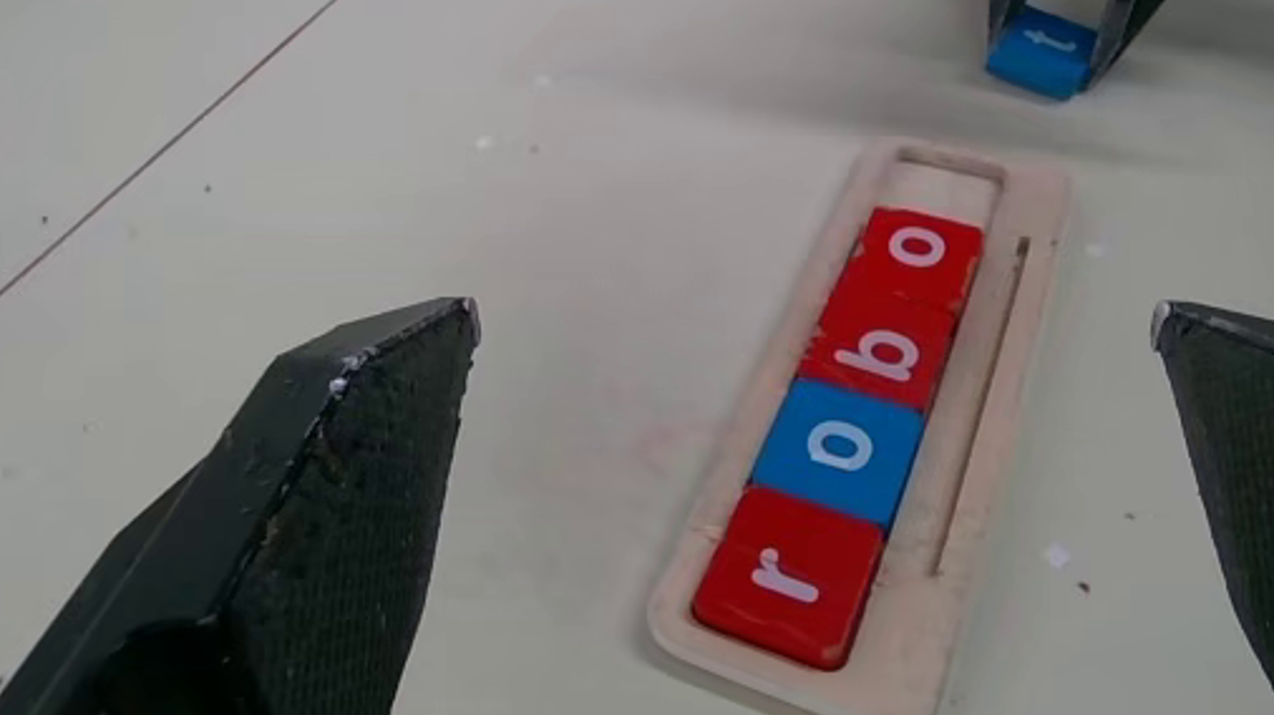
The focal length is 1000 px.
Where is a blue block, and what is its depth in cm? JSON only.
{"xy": [842, 446], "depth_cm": 21.8}
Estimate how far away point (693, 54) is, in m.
0.328
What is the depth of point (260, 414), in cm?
7.0
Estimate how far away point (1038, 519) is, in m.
0.210
